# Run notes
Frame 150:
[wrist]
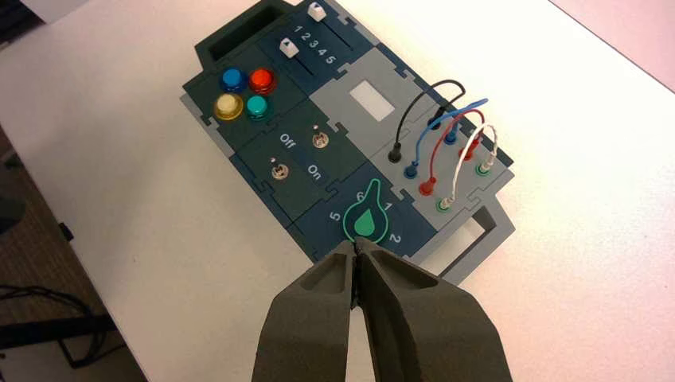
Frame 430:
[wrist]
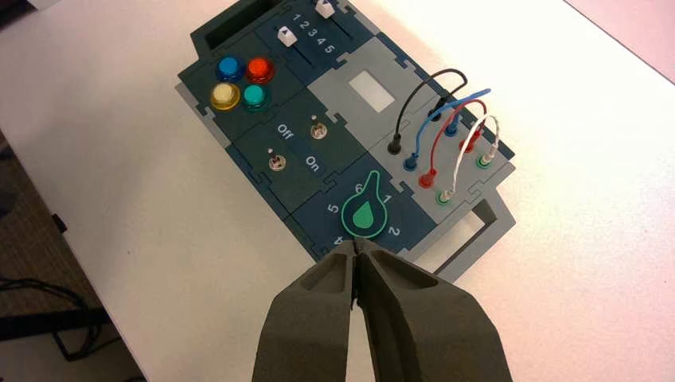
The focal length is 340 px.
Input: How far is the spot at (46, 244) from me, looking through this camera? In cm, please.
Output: 121.1 cm
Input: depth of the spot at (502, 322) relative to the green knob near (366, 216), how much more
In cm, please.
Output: 7.0 cm
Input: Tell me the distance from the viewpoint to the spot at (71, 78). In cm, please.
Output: 48.3 cm
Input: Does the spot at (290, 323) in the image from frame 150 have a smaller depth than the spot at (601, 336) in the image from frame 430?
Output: yes
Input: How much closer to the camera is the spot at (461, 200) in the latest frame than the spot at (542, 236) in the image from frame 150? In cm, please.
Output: 7.7 cm
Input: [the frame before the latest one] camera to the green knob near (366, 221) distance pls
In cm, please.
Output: 31.0 cm
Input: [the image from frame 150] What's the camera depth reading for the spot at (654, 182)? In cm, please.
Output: 41.2 cm
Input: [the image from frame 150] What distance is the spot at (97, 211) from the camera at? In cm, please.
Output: 43.9 cm
